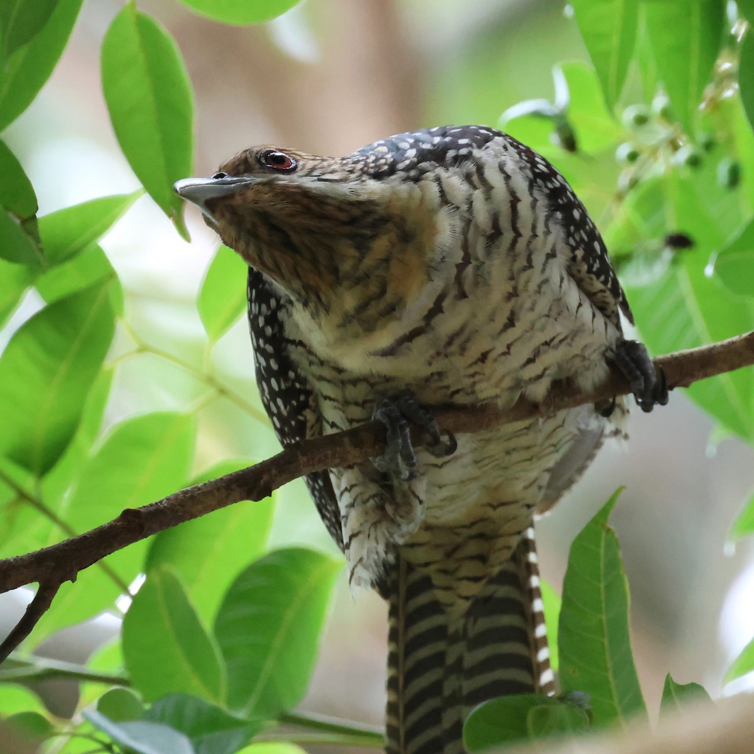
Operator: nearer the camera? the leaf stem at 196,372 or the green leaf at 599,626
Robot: The green leaf
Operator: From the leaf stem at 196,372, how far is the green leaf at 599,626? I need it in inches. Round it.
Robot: 7 inches
